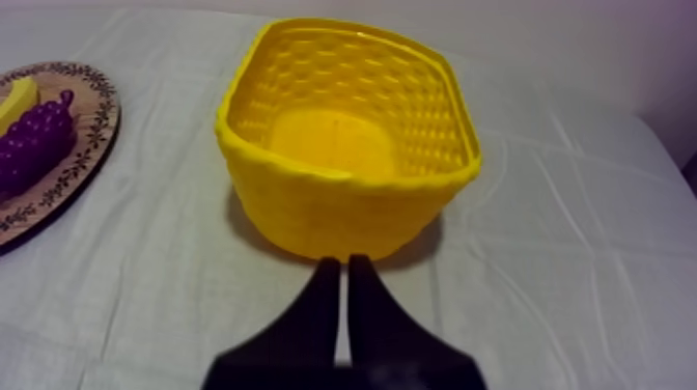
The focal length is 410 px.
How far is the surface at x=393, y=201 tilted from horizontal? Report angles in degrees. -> Approx. 84°.
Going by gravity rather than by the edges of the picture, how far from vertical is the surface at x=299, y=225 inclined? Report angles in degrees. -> Approx. 8°.
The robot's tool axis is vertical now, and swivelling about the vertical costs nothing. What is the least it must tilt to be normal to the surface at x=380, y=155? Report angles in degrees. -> Approx. 1°.
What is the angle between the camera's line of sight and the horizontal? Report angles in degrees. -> Approx. 47°.
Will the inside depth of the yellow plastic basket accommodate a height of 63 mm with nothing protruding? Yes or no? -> Yes.
